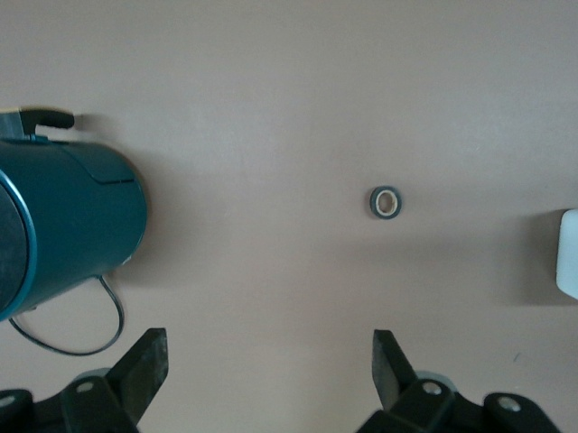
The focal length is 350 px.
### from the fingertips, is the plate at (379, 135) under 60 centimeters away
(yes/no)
I don't see a plate.

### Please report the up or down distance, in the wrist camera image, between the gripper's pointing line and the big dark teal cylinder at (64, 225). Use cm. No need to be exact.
Should be 3 centimeters up.

